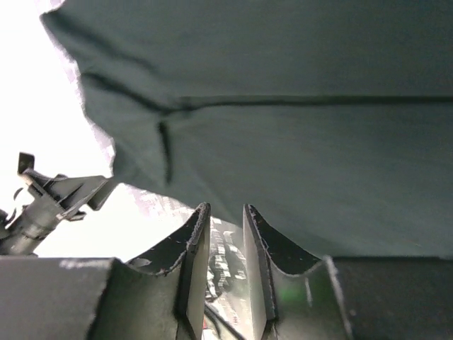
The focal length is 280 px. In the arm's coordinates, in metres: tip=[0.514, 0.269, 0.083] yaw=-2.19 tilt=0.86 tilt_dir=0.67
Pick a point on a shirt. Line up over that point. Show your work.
Shirt: at (283, 127)
Where the gripper would land: (302, 159)
Error right in the image ≈ -0.017 m
Error up in the image ≈ 0.017 m
Image right, in the arm's axes = (cos(yaw), sin(yaw)) = (cos(-2.19), sin(-2.19)) = (-0.580, -0.814)
Image up, in the arm's axes = (-sin(yaw), cos(yaw)) = (0.814, -0.580)
Move = error right × image right + error up × image up = -0.017 × (-0.580, -0.814) + 0.017 × (0.814, -0.580) = (0.024, 0.004) m
Target = tip + move = (0.514, 0.269) + (0.024, 0.004) = (0.538, 0.273) m
Distance to move = √(0.024² + 0.004²) = 0.024 m
Lined up to begin with (within 0.02 m)? 0.024 ≥ 0.02, so no
